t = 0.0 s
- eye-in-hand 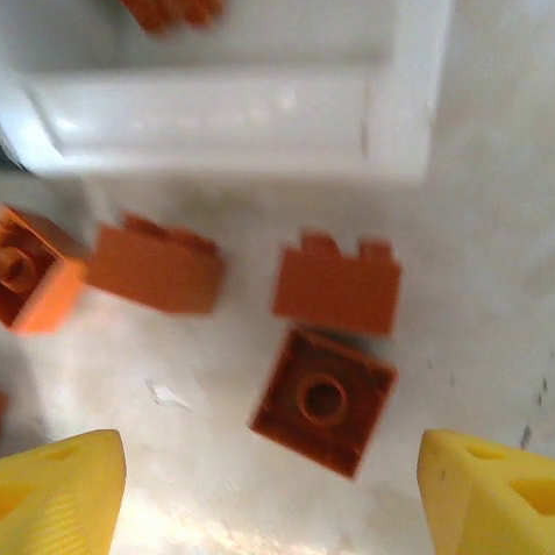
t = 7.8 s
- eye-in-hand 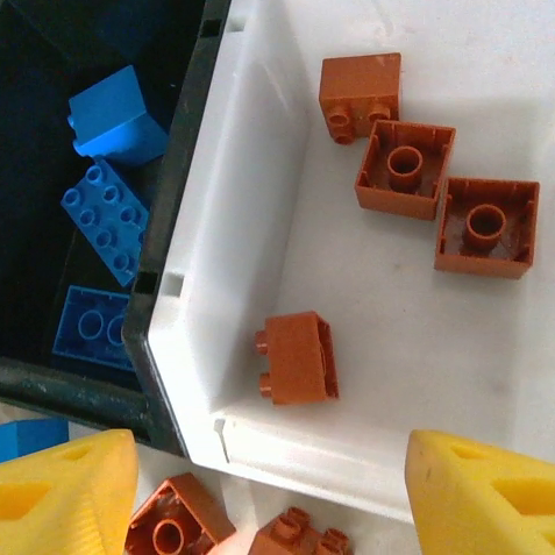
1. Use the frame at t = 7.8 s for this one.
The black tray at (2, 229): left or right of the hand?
left
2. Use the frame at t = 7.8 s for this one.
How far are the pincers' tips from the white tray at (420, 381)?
10.3 cm
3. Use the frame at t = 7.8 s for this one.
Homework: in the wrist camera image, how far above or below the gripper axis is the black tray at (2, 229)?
0.3 cm up
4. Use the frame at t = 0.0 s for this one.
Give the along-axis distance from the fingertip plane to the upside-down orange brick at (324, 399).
3.1 cm
